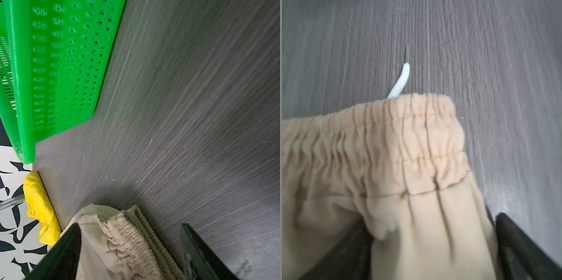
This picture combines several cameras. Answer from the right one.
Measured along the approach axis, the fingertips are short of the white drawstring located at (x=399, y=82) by 6.6 centimetres.
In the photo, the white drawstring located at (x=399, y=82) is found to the left of the gripper.
